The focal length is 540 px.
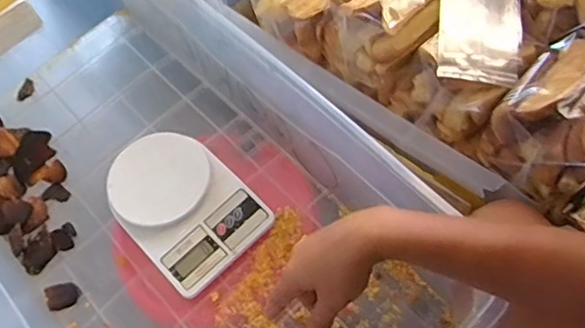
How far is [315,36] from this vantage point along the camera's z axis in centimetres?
73.6

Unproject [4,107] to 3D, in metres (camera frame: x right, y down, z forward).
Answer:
(-0.466, -0.091, 0.872)

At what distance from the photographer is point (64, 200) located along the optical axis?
767mm

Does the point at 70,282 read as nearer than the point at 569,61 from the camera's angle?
No

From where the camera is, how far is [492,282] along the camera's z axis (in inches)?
16.96

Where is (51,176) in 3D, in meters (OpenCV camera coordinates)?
(-0.351, 0.019, 0.786)

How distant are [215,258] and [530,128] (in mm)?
401

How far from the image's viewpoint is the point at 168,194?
2.358 feet

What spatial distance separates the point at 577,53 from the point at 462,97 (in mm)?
129

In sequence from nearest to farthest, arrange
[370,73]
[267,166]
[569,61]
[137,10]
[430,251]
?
[430,251], [569,61], [370,73], [267,166], [137,10]

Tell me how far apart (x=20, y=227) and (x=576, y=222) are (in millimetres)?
712

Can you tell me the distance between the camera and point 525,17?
26.61 inches

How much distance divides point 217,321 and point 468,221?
1.207 ft

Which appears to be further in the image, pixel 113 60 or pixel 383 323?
pixel 113 60

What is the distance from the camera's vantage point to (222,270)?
687 mm

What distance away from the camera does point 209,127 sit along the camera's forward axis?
0.807 metres

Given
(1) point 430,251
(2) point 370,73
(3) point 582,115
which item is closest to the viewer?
(1) point 430,251

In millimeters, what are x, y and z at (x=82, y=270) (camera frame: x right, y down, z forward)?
(-282, 143, 724)

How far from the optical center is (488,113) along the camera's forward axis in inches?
23.85

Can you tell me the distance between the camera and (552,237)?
41.4 cm

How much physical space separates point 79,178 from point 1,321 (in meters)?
0.262

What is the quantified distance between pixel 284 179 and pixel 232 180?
7.9 centimetres

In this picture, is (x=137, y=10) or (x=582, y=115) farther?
(x=137, y=10)
